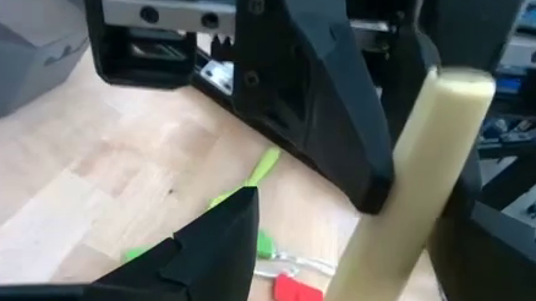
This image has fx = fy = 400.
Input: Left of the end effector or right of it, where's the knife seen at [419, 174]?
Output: Right
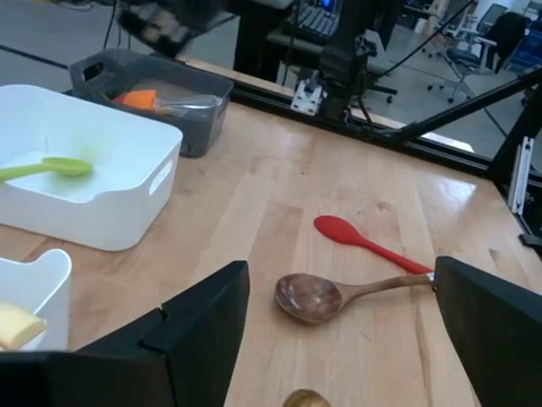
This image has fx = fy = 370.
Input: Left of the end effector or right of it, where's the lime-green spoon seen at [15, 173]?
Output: Left
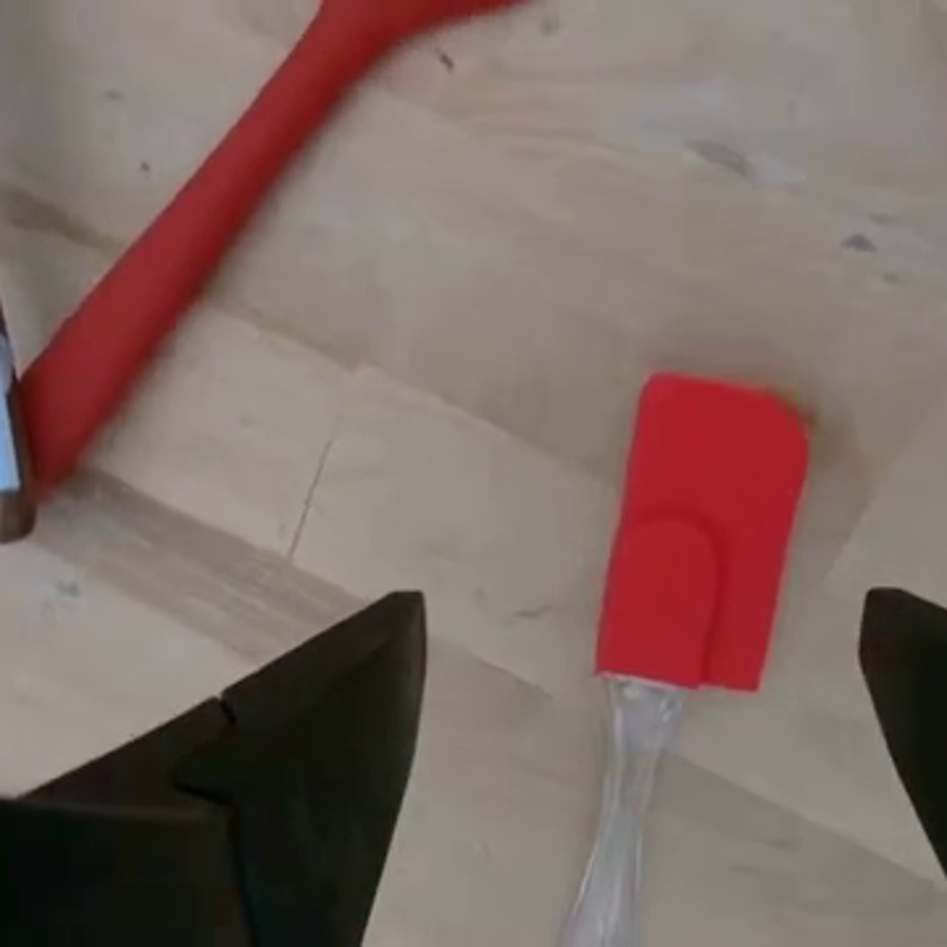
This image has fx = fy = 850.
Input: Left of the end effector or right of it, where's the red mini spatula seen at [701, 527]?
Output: Right
